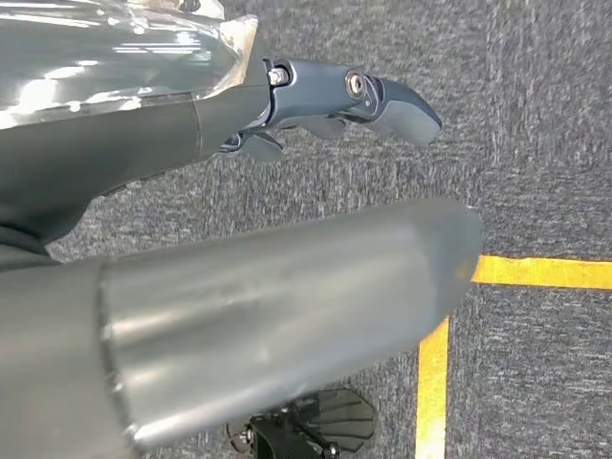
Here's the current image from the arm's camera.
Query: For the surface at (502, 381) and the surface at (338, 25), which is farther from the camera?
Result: the surface at (338, 25)
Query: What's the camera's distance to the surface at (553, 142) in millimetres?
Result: 392 mm
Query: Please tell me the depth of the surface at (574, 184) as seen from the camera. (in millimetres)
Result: 383 mm
